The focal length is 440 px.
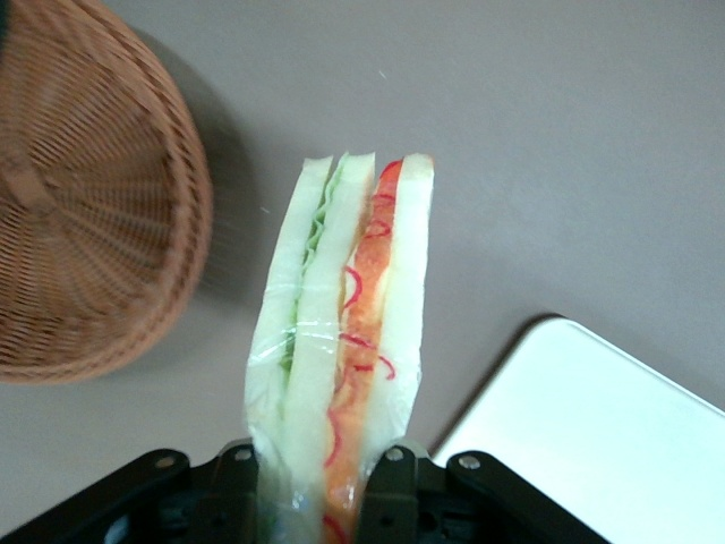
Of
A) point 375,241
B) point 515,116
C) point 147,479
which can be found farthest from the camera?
point 515,116

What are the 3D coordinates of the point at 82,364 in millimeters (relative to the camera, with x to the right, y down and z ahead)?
(-216, 66, 332)

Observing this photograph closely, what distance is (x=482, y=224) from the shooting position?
0.366 metres

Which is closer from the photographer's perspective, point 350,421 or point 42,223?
point 350,421

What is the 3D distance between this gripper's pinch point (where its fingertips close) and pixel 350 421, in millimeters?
58

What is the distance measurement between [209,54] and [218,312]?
0.204 meters

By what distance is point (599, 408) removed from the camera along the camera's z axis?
16.46 inches

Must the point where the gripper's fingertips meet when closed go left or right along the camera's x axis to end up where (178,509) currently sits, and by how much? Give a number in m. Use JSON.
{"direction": "left", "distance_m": 0.029}

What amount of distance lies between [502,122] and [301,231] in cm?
26.4

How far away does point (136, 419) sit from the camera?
0.410 m

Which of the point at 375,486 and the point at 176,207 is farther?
the point at 176,207

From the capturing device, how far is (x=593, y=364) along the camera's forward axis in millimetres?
404

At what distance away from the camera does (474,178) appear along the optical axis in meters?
0.355

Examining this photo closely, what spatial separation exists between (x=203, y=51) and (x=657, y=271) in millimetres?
412

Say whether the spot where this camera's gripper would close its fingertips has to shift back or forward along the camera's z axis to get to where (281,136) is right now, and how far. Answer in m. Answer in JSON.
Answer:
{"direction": "forward", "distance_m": 0.178}

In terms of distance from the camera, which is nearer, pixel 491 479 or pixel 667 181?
pixel 491 479

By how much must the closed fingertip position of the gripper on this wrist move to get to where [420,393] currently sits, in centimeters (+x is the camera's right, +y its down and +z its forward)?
(6.4, 5.6, 24.6)

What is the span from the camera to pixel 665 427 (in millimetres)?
427

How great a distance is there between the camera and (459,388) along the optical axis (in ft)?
1.342

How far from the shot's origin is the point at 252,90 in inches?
13.04

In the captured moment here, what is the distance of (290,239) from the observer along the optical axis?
0.448ft

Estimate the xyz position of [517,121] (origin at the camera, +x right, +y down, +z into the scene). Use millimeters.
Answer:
(119, -122, 342)

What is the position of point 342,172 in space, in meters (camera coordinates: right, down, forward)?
(-0.008, -0.035, 0.146)

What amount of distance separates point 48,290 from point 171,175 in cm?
14.5

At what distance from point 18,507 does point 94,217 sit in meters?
0.316

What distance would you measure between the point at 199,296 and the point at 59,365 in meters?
0.114

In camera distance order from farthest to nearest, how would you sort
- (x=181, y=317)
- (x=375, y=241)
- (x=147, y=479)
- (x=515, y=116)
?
(x=181, y=317) → (x=515, y=116) → (x=375, y=241) → (x=147, y=479)
